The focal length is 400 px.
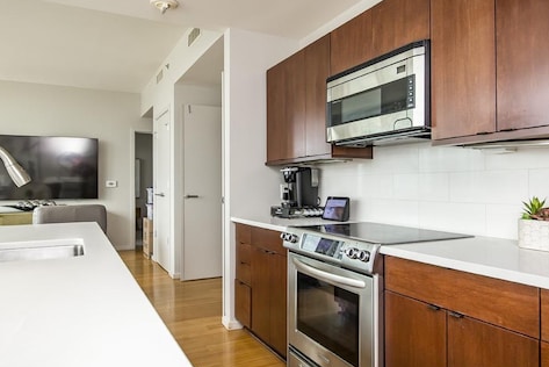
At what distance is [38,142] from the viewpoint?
6006 mm

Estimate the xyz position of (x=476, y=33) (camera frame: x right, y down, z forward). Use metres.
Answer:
(0.82, -0.61, 1.63)

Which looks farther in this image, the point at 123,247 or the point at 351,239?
the point at 123,247

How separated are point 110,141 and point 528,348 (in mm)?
6489

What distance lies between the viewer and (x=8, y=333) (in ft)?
2.46

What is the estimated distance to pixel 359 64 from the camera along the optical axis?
2.29 metres

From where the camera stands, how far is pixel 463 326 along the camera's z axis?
139cm

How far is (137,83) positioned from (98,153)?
52.4 inches

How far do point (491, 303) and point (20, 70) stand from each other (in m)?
6.21

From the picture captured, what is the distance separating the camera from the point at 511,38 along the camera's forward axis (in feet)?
4.93

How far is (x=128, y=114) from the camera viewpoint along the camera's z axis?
21.9 feet

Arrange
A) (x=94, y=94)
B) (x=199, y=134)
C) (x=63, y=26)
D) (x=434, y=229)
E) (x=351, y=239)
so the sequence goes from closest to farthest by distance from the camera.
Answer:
1. (x=351, y=239)
2. (x=434, y=229)
3. (x=63, y=26)
4. (x=199, y=134)
5. (x=94, y=94)

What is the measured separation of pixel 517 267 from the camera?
4.14ft

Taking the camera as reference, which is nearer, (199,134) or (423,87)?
(423,87)

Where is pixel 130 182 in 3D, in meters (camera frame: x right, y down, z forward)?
(-2.41, -0.01, 6.63)

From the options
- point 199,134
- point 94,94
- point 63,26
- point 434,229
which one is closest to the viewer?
point 434,229

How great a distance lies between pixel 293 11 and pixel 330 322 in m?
2.15

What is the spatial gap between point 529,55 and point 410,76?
537 millimetres

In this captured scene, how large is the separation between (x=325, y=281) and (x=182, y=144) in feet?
10.4

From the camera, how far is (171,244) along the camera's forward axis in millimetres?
4856

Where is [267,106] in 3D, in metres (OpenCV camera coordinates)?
(-0.06, -0.64, 3.30)

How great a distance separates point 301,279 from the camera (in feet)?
7.35

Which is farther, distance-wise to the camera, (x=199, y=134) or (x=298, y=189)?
(x=199, y=134)
